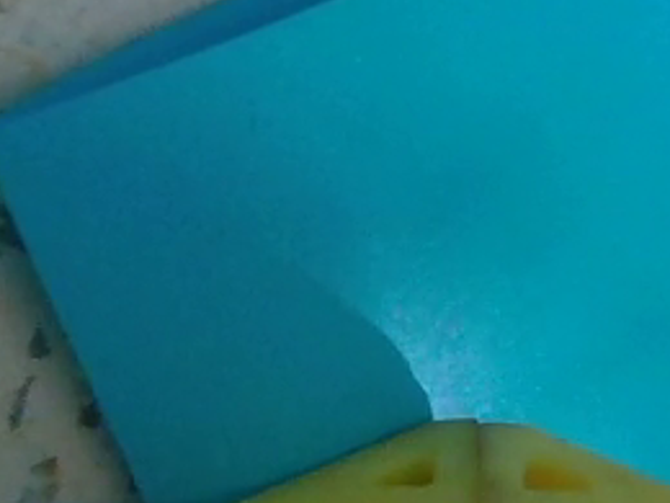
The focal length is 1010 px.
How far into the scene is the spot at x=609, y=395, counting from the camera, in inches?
4.1
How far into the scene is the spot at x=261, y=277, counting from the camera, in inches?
3.1
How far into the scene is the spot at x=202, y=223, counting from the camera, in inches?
3.0
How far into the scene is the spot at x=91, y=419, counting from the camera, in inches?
3.1
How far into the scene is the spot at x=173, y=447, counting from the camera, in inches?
3.2
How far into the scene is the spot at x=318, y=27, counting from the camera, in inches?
3.0
